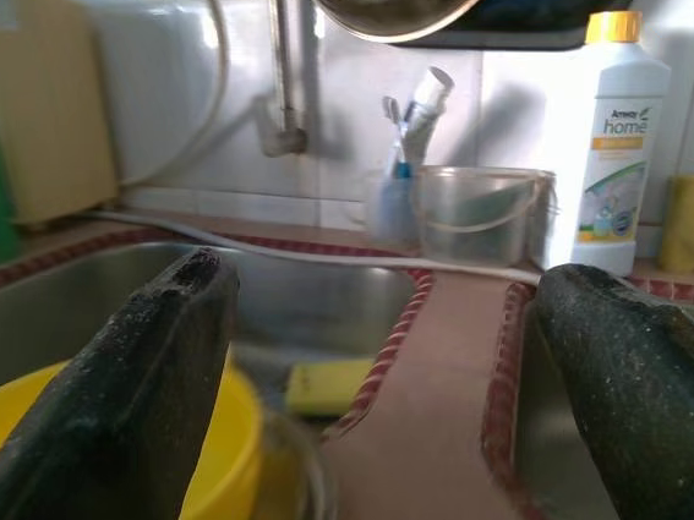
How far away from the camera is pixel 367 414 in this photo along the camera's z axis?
10.73 inches

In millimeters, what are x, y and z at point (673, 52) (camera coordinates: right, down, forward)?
(299, -190, 444)

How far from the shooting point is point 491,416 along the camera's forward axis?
27.1 centimetres

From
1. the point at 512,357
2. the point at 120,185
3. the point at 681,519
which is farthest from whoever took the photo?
the point at 120,185

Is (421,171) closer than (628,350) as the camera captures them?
No

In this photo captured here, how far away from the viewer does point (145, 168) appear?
68.7cm

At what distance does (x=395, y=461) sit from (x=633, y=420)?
0.601 ft

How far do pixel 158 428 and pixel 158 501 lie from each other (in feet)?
0.04

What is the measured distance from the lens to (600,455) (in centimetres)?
7.9

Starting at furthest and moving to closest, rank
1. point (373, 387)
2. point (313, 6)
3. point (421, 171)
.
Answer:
point (313, 6)
point (421, 171)
point (373, 387)

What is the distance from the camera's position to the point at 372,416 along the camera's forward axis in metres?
0.27

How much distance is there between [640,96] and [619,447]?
406mm

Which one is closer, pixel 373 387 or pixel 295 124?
pixel 373 387

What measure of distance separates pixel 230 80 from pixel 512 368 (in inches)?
18.78

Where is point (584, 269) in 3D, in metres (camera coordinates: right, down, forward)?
(0.044, 0.002, 0.092)

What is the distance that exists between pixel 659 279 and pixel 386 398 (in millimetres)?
316

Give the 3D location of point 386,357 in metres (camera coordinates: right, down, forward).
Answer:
(0.026, 0.065, 0.333)

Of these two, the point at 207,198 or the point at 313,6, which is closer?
the point at 313,6

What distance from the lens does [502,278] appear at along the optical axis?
0.45 metres

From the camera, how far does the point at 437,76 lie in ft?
1.46

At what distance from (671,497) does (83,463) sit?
0.07 m

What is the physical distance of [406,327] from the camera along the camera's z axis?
372mm

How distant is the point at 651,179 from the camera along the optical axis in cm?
48.1
